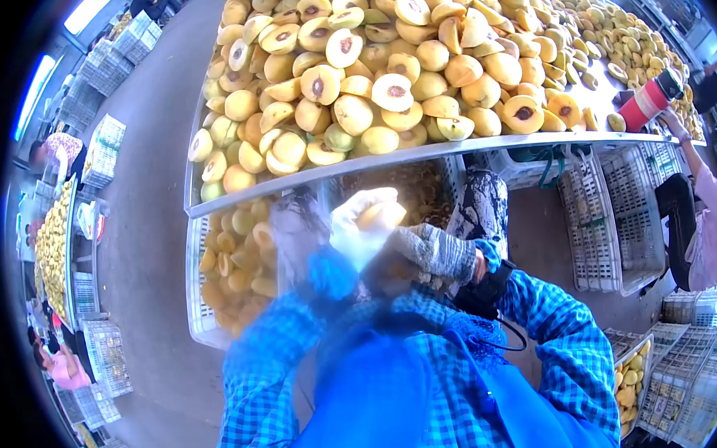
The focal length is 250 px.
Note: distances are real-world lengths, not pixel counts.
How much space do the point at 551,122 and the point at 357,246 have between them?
46.5cm

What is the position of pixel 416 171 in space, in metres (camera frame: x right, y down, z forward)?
(0.183, -0.170, 0.779)

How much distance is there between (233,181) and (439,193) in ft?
1.903

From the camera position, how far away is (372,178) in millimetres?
852

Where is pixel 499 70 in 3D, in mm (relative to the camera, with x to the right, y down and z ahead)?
(241, -282, 335)

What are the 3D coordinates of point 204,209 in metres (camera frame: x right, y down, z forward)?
(-0.326, -0.031, 0.454)

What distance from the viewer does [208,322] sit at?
75.1 cm

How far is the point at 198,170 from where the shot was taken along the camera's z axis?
1.757 ft

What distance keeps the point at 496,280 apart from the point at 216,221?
0.880 metres

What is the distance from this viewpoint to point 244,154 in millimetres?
440

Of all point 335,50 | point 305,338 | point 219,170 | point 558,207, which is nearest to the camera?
point 305,338

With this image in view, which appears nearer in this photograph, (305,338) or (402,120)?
(305,338)

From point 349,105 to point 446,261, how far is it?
0.929ft

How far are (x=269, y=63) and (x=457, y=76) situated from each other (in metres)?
0.364

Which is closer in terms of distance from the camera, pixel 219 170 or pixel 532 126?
pixel 532 126

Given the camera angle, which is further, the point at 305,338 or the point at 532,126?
the point at 532,126

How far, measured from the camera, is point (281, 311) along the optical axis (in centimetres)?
31.1

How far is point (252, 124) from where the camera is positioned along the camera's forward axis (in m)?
0.457

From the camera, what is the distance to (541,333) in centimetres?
24.7

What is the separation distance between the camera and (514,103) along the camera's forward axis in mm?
363

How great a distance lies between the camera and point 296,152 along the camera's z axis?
1.430ft

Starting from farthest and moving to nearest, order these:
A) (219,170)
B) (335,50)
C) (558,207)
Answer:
1. (558,207)
2. (219,170)
3. (335,50)

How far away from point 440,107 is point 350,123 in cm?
15.5
